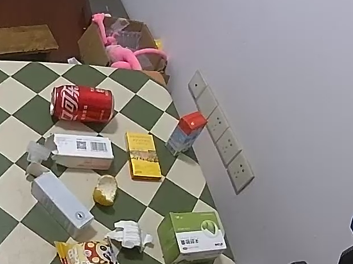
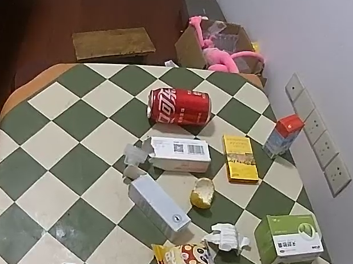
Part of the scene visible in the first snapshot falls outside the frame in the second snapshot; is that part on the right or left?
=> Right
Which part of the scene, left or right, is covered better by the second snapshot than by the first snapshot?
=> Left
